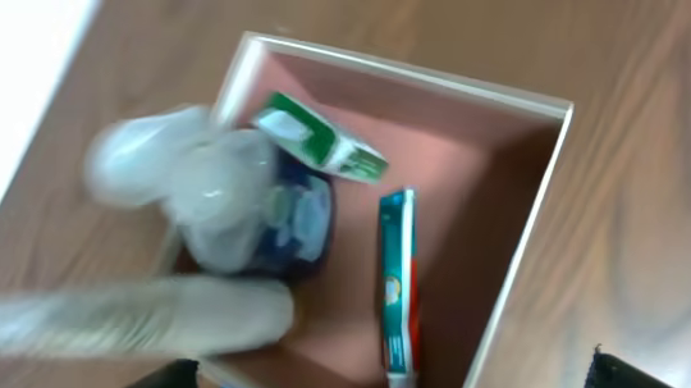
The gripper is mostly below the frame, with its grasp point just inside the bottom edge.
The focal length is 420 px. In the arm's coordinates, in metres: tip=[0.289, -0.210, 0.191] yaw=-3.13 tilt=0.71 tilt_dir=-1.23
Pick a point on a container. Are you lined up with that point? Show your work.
Container: pixel (465, 133)
Spot straight below the gripper: (459, 340)
Offset right in the picture ≈ 0.010 m
Offset up in the picture ≈ 0.134 m
Picture right, in the arm's axes = (cos(yaw), sin(yaw)) = (cos(-3.13), sin(-3.13)) = (-1.000, -0.012)
Picture up, in the arm's axes = (-sin(yaw), cos(yaw)) = (0.012, -1.000)
Move = offset right * picture right + offset up * picture up = 0.010 * (-1.000, -0.012) + 0.134 * (0.012, -1.000) = (-0.008, -0.134) m
New position = tip + move = (0.289, -0.210) + (-0.008, -0.134) = (0.281, -0.344) m
Length of the move = sqrt((-0.008)^2 + (-0.134)^2) = 0.134 m
Lined up (within 0.02 m)? 0.134 >= 0.02, so no
